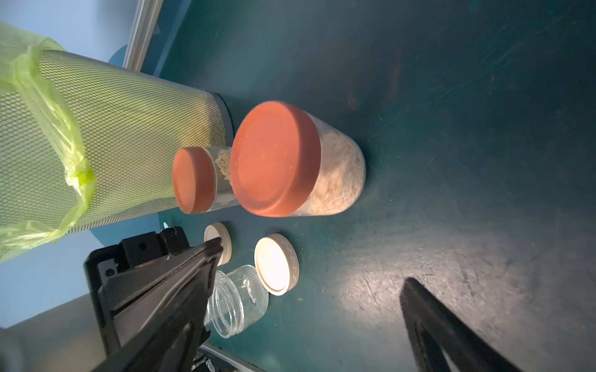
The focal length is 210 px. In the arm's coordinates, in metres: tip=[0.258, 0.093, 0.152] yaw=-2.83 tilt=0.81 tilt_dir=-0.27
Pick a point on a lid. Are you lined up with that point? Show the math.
Lid: pixel (276, 149)
Going straight down, the gripper lands at: (398, 223)
Offset right in the image: about -0.050 m
Offset up in the image: about 0.064 m
Image right, in the arm's axes = (cos(yaw), sin(yaw)) = (cos(-2.83), sin(-2.83)) = (-0.952, -0.307)
Image up, in the arm's axes = (-sin(yaw), cos(yaw)) = (0.307, -0.952)
Move = offset right * image right + offset up * image up = -0.050 * (-0.952, -0.307) + 0.064 * (0.307, -0.952) = (0.067, -0.046) m
New position = tip + move = (0.258, 0.093) + (0.067, -0.046) = (0.325, 0.047) m
Distance to move = sqrt(0.067^2 + (-0.046)^2) = 0.081 m
Lined up (within 0.02 m)? 0.081 >= 0.02, so no
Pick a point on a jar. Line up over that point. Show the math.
Jar: pixel (296, 164)
Going straight down, the gripper lands at: (398, 223)
Offset right in the image: about -0.031 m
Offset up in the image: about 0.054 m
Image right, in the arm's axes = (cos(yaw), sin(yaw)) = (cos(-2.83), sin(-2.83)) = (-0.952, -0.307)
Image up, in the arm's axes = (-sin(yaw), cos(yaw)) = (0.307, -0.952)
Move = offset right * image right + offset up * image up = -0.031 * (-0.952, -0.307) + 0.054 * (0.307, -0.952) = (0.046, -0.042) m
New position = tip + move = (0.258, 0.093) + (0.046, -0.042) = (0.304, 0.051) m
Distance to move = sqrt(0.046^2 + (-0.042)^2) = 0.062 m
Already lined up (within 0.02 m)? 0.062 >= 0.02, so no
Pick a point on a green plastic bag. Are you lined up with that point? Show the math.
Green plastic bag: pixel (65, 146)
Going straight down, the gripper lands at: (398, 223)
Offset right in the image: about -0.258 m
Offset up in the image: about 0.069 m
Image right, in the arm's axes = (cos(yaw), sin(yaw)) = (cos(-2.83), sin(-2.83)) = (-0.952, -0.307)
Image up, in the arm's axes = (-sin(yaw), cos(yaw)) = (0.307, -0.952)
Move = offset right * image right + offset up * image up = -0.258 * (-0.952, -0.307) + 0.069 * (0.307, -0.952) = (0.267, 0.014) m
New position = tip + move = (0.258, 0.093) + (0.267, 0.014) = (0.525, 0.107) m
Distance to move = sqrt(0.267^2 + 0.014^2) = 0.267 m
Lined up (within 0.02 m)? 0.267 >= 0.02, so no
